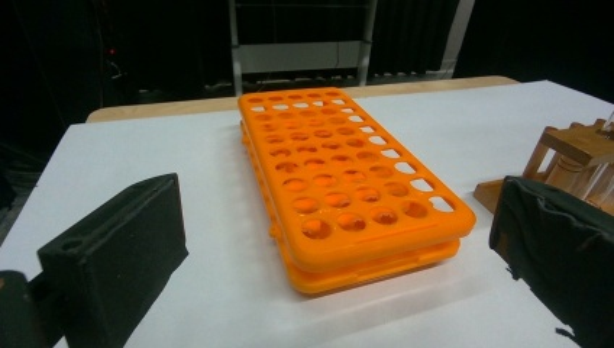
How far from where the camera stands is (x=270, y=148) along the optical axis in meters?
0.26

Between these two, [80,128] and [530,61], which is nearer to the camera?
[80,128]

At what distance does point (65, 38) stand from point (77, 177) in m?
1.14

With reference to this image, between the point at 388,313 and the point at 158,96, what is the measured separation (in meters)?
2.00

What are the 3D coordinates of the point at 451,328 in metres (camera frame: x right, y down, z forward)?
(0.088, 0.094, 0.190)

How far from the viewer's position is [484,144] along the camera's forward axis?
0.39 metres

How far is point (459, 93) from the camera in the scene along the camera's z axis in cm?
52.9

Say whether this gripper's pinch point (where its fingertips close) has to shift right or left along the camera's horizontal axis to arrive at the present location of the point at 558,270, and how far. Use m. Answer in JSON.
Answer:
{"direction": "right", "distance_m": 0.045}

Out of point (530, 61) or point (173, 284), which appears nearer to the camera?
point (173, 284)

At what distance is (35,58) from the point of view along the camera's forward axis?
42.79 inches

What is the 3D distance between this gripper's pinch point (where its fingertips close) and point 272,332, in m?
0.11

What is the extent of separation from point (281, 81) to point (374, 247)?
2176 mm

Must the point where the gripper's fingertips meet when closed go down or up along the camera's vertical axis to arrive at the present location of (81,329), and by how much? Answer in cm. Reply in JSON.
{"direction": "down", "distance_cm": 2.2}

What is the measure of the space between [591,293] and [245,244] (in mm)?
207

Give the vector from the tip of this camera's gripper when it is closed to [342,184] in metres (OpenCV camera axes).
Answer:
(0.016, 0.000, 0.112)

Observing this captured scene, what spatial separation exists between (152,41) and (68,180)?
1667mm

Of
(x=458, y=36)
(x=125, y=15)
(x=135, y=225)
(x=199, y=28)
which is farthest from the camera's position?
(x=458, y=36)

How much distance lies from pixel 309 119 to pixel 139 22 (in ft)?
5.85

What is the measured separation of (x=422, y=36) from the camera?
2.40m

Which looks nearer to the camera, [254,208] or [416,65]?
[254,208]

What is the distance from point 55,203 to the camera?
0.27m

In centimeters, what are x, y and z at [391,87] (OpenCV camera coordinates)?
(15.9, -16.3, 59.1)

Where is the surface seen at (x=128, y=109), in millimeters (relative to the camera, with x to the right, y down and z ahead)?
(-267, -97, 466)

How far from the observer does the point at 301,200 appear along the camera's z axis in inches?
8.30

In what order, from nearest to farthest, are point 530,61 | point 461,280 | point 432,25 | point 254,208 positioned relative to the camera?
1. point 461,280
2. point 254,208
3. point 530,61
4. point 432,25

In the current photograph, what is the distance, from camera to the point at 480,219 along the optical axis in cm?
27.2

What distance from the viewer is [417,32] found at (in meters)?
2.37
